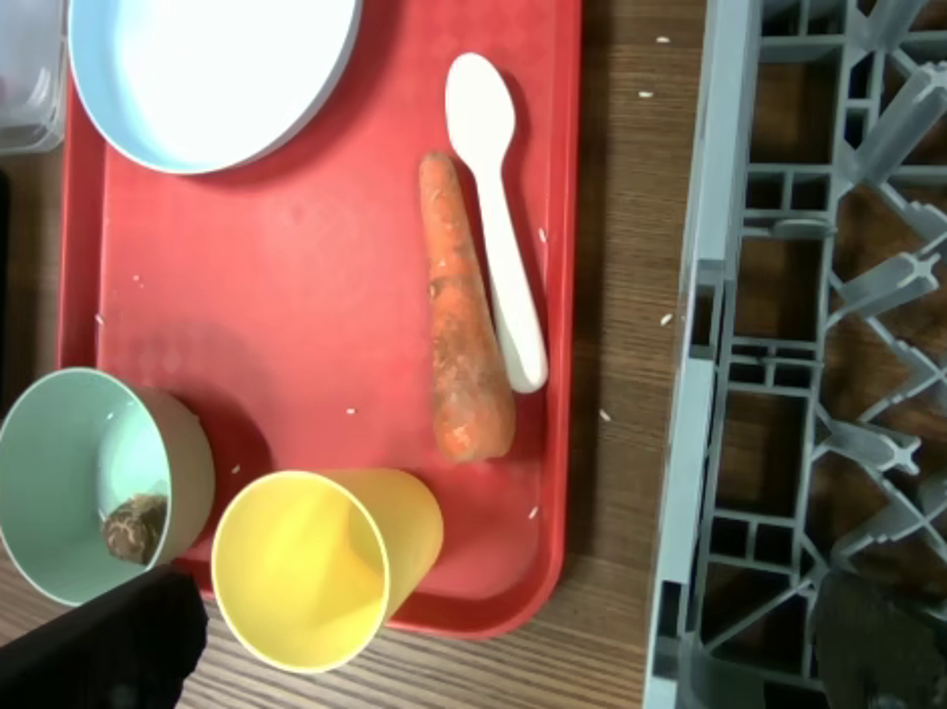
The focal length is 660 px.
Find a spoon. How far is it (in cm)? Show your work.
Pixel: (494, 202)
Opposite edges: (472, 52), (515, 392)
Size in the image = √((515 - 472)² + (392 - 52)²) = 343 px
Physical size ≈ 15.9 cm
Distance from the camera = focal length × physical size / size in the image = 660 × 15.9 / 343 = 30.6 cm
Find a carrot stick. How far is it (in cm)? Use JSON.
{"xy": [466, 325], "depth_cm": 28.3}
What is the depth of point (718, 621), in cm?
27.4
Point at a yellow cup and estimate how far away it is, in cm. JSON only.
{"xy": [313, 571], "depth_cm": 29.3}
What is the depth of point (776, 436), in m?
0.273
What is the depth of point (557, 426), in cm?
28.6
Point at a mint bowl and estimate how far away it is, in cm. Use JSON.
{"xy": [77, 484], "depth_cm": 37.0}
